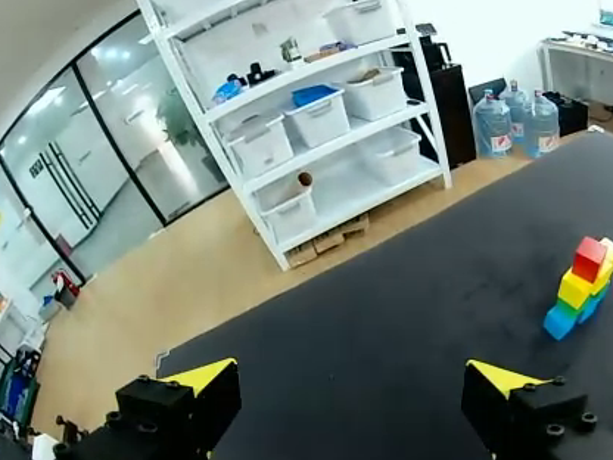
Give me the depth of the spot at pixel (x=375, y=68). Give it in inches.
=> ~62.6 inches
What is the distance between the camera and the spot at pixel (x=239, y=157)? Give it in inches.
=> ~56.2 inches
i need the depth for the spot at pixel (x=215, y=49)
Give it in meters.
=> ~1.490 meters
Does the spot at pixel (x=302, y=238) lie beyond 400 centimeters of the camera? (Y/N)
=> N
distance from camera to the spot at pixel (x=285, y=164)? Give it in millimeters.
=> ~1455 millimeters
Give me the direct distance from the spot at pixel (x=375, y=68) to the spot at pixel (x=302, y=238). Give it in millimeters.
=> ~1057 millimeters
